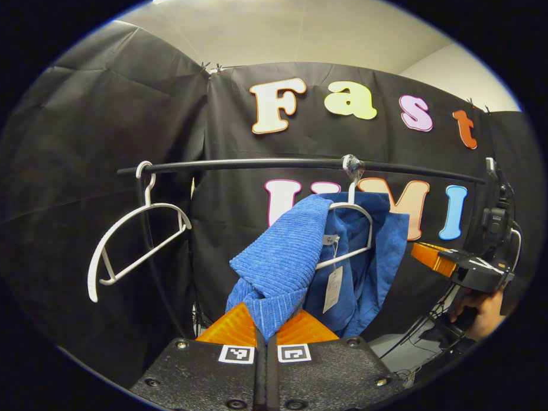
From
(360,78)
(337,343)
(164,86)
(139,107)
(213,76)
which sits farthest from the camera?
(213,76)

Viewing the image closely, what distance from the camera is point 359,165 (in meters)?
0.286

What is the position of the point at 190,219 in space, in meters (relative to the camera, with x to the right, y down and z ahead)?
(-0.393, 0.075, 0.821)

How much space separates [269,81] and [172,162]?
638 mm

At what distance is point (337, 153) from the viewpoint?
2.374 feet

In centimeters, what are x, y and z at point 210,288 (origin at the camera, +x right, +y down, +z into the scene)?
(-32.1, 48.6, 84.2)

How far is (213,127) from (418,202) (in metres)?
1.020

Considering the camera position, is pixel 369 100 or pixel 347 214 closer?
pixel 347 214

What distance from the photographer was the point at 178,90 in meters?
0.558

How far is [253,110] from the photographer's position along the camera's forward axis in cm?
78.4

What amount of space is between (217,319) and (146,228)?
89.1cm

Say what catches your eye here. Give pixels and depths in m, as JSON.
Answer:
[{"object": "matt black rail", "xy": [253, 164], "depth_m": 0.285}, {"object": "garment", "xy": [283, 259], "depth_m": 0.128}]

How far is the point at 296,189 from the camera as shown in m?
0.795

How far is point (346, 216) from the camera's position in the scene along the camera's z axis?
0.314 metres

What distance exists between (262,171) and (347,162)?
1.870 ft

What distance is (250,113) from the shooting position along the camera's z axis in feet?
2.593

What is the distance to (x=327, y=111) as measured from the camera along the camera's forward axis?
699 millimetres

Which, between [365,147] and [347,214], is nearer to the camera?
[347,214]
